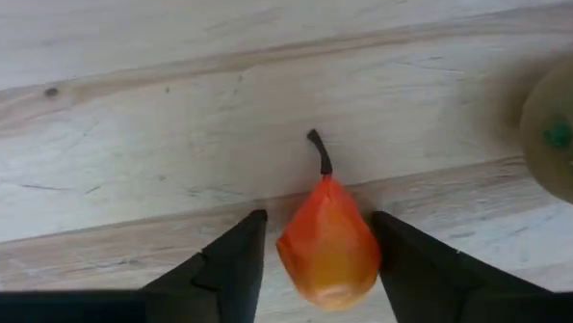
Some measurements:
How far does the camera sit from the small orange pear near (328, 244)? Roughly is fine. It's roughly 8cm from the lens.
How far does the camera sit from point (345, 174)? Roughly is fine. It's roughly 10cm from the lens.
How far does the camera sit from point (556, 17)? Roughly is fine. It's roughly 9cm from the lens.
